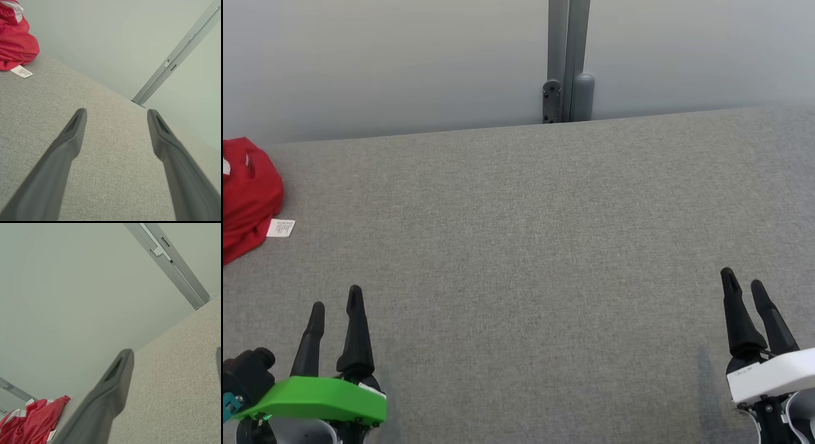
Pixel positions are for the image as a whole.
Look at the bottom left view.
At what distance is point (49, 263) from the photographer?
30.79 inches

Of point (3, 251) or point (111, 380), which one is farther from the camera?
point (3, 251)

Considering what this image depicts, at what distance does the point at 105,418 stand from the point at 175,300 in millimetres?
700

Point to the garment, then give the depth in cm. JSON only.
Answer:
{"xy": [26, 432], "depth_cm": 58.3}

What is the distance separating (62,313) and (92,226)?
1.158ft

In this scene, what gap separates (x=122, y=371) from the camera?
0.307 ft

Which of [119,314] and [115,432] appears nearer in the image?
[115,432]

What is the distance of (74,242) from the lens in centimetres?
71.6

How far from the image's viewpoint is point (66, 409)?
0.644m

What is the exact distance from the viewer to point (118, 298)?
0.777 meters

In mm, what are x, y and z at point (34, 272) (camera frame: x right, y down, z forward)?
(-258, -214, 817)

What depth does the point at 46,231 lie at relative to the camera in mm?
724

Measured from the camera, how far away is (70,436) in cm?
6.8

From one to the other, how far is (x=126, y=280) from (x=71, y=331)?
1.103 feet

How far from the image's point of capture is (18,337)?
1.009m

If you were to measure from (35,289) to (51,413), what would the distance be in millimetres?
467

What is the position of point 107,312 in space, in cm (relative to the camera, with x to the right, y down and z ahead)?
(-0.7, -7.9, 82.5)
